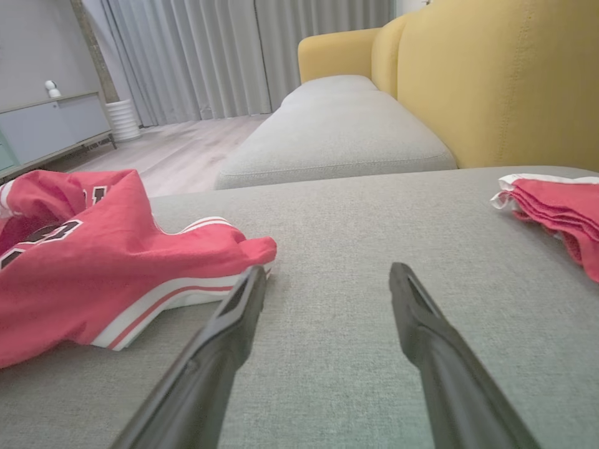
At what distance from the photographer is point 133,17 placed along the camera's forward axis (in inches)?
140.45

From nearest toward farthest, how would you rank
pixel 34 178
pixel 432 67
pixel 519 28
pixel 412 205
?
pixel 34 178 < pixel 412 205 < pixel 519 28 < pixel 432 67

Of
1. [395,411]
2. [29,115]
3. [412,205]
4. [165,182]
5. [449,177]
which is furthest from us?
[29,115]

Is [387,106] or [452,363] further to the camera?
[387,106]

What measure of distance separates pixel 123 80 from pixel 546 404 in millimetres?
4610

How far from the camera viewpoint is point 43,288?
0.205 metres

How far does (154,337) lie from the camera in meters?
0.225

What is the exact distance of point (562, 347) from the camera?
0.169m

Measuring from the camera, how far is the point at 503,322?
191mm

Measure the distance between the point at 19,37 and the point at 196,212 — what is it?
3277 millimetres

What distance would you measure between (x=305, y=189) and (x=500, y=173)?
0.898 feet

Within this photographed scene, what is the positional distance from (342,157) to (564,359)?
569 mm

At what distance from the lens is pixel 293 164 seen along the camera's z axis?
698mm

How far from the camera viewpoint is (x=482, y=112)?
23.16 inches

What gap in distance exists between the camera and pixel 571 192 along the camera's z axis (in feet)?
0.809

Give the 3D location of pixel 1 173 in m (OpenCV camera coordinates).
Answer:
(-1.862, -0.321, 2.017)

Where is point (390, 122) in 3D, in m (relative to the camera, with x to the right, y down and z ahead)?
(0.254, -0.283, 0.859)

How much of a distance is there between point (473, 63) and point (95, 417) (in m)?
0.784

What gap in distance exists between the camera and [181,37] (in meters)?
3.618

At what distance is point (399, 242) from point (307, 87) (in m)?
2.082

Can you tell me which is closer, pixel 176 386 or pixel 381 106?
pixel 176 386

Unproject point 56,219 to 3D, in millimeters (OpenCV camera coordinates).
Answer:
(-208, -4, 276)
